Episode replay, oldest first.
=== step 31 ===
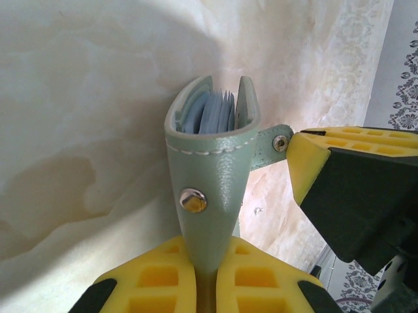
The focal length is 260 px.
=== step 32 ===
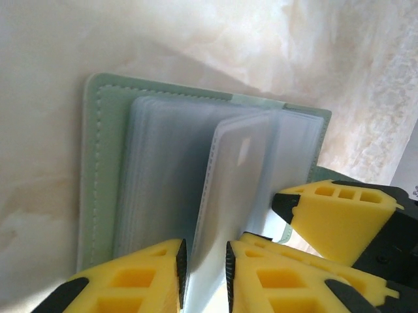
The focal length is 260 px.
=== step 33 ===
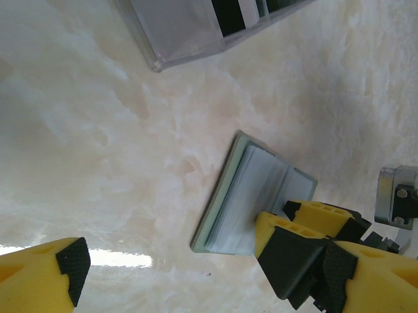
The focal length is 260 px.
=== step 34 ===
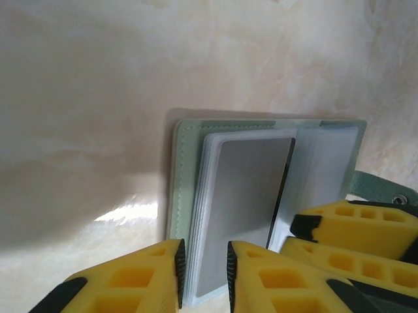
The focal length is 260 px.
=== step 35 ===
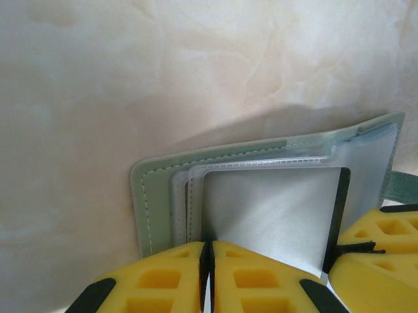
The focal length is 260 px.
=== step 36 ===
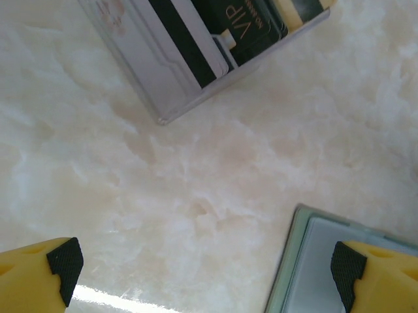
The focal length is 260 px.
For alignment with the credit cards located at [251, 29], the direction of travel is right.
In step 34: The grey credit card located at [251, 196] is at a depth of 14 centimeters.
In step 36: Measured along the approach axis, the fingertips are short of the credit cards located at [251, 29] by 10 centimeters.
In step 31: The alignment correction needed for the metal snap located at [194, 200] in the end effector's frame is 0 centimeters left and 4 centimeters up.
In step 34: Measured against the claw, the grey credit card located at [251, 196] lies right.
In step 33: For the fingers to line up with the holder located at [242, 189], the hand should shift 3 centimeters right.
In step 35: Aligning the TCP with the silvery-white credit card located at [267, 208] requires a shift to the right.
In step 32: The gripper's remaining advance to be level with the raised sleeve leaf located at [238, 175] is 3 centimeters.
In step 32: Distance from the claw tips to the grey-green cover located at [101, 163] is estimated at 5 centimeters.
